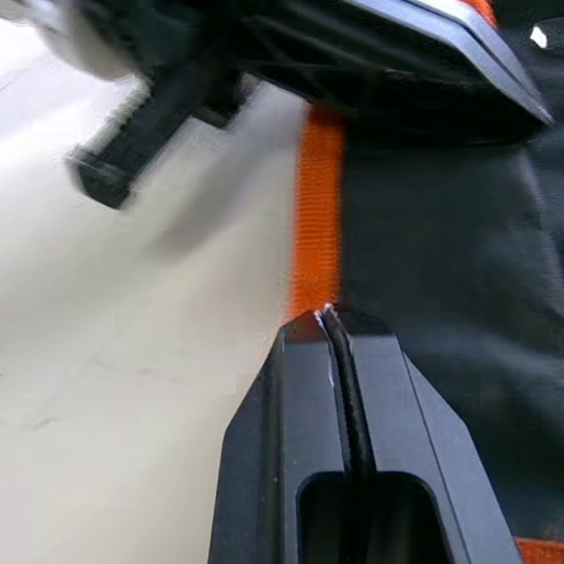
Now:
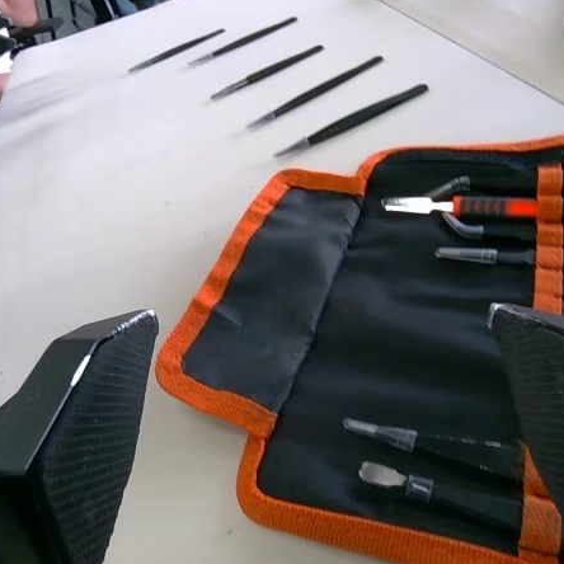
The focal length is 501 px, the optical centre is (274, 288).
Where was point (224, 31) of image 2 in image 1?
out of view
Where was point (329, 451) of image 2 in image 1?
out of view
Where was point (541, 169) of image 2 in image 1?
out of view
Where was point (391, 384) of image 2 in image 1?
out of view
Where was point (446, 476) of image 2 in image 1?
out of view
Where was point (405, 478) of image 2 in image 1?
out of view
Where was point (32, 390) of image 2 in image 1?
on the gripper
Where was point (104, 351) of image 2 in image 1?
on the gripper
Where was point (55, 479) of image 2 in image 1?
on the gripper
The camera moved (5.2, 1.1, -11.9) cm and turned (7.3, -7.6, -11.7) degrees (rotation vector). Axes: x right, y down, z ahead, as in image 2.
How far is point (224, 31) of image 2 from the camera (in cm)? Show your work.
Match in image 1: out of view, so can't triangulate
Estimated depth ≈ 51.8 cm
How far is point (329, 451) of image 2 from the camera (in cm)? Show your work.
Match in image 1: out of view, so can't triangulate
Estimated depth ≈ 17.1 cm
